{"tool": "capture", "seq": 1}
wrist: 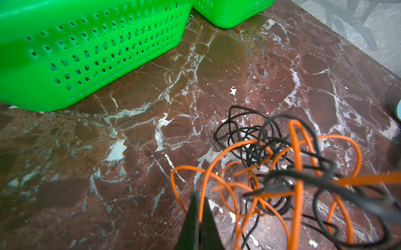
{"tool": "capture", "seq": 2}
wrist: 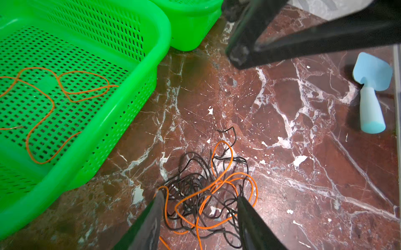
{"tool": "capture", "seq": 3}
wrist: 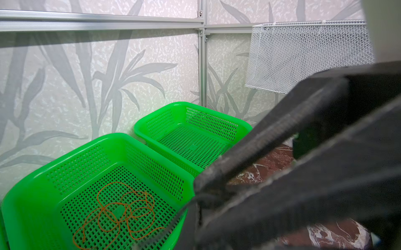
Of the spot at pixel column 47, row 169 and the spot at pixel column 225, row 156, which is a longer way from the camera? the spot at pixel column 47, row 169
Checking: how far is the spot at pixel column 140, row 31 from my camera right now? around 44.2 centimetres
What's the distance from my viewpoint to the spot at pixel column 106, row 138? around 43.9 centimetres
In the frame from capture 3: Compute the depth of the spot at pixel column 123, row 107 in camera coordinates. around 47.5 centimetres
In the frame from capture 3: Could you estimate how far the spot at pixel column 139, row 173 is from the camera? around 44.0 centimetres
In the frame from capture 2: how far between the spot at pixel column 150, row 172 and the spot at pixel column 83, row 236 around 9.5 centimetres
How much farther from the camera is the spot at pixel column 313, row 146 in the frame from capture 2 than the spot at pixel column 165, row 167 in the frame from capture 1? 9.6 centimetres
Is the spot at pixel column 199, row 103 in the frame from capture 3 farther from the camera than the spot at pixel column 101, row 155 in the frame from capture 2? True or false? true
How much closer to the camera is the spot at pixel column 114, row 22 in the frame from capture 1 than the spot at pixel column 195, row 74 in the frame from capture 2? 16.3 centimetres
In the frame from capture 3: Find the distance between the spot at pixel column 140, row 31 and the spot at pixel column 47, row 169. around 43.4 centimetres
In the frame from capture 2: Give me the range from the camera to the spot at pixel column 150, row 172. around 19.5 centimetres
